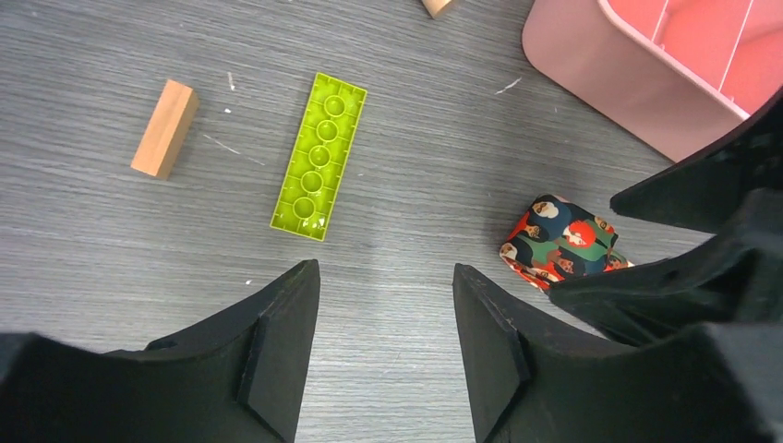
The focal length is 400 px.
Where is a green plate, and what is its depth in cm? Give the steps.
Location: (335, 103)
Edges: (296, 233), (343, 82)
Apparent span = √((343 − 296)² + (233 − 82)²) = 158 px
Actual span ≈ 9.6 cm
Distance from the camera = focal length × actual span ÷ apparent span = 400 × 9.6 ÷ 158 = 24.3 cm
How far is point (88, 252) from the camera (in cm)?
21.4
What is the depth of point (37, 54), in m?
0.209
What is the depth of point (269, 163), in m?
0.241
